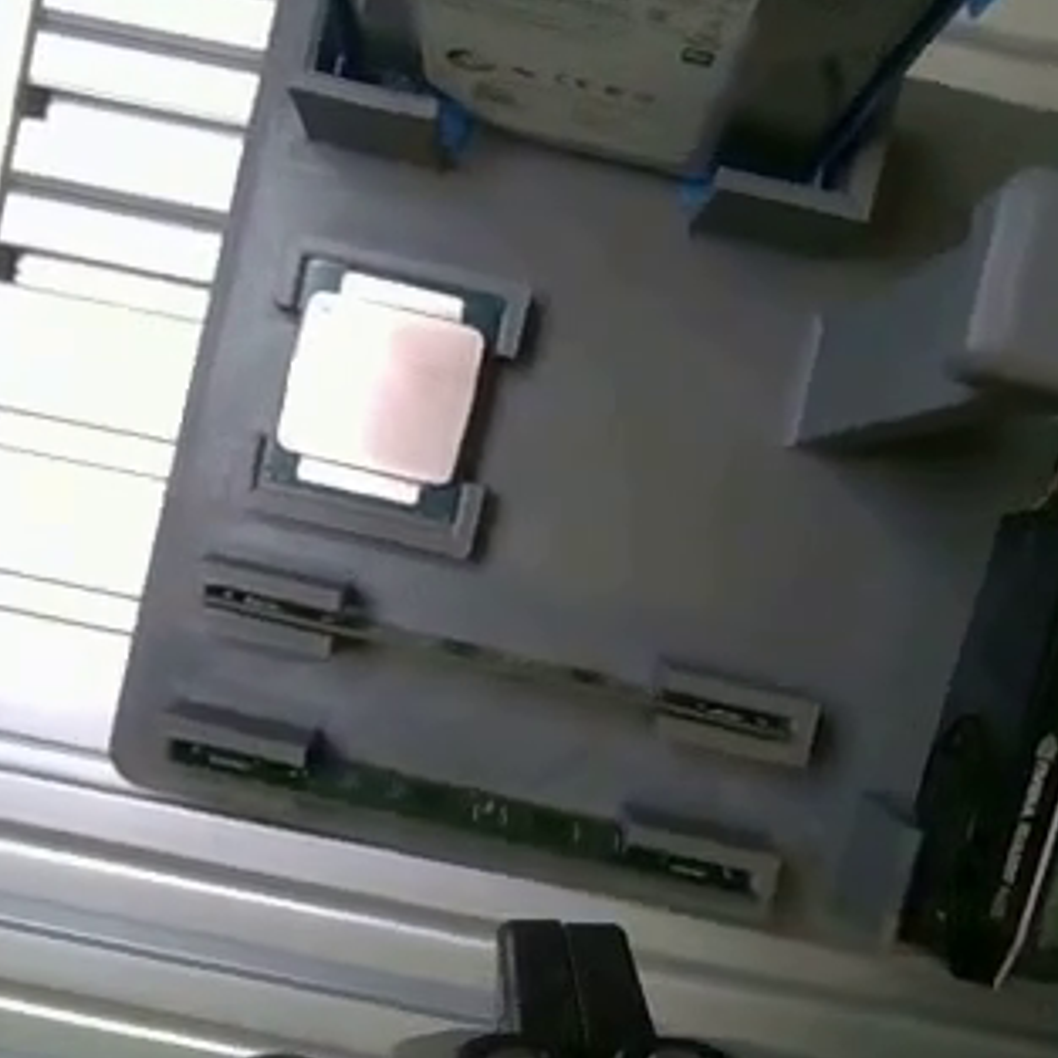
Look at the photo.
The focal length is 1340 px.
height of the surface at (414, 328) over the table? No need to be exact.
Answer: 24 mm
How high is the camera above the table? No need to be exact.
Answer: 333 mm
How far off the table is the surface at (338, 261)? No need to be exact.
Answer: 21 mm
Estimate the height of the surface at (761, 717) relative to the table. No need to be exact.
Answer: 25 mm
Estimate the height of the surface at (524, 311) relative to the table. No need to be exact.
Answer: 20 mm
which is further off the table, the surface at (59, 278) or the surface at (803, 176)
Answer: the surface at (803, 176)
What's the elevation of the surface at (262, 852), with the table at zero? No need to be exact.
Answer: 0 mm
